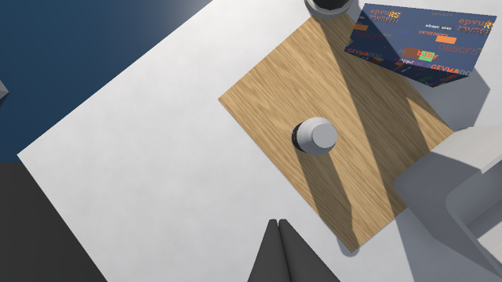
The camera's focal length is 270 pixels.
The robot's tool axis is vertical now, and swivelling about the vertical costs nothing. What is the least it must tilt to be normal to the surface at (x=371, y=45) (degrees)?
28

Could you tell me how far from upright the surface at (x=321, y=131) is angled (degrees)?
90

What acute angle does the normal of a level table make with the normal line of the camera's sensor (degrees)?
3

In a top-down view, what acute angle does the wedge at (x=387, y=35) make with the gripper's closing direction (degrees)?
24

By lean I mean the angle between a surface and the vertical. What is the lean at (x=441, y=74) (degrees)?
1

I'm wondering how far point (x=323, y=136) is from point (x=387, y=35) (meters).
0.257

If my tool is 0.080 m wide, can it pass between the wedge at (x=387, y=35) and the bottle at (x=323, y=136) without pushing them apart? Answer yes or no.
yes

